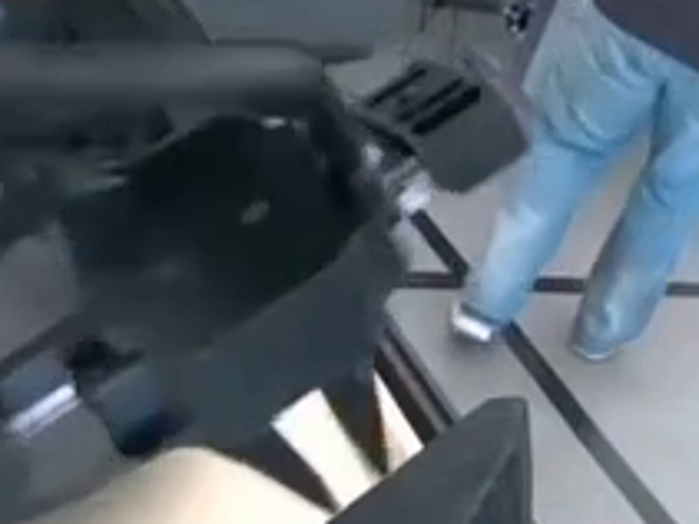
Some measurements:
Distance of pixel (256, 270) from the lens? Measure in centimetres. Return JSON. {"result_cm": 23}
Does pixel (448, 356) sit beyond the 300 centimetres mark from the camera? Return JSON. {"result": false}
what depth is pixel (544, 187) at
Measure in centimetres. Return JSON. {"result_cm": 206}
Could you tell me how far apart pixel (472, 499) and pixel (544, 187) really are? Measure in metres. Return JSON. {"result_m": 2.03}
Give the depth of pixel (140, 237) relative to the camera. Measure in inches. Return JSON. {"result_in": 9}
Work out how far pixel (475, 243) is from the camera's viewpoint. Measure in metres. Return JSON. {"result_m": 2.60}
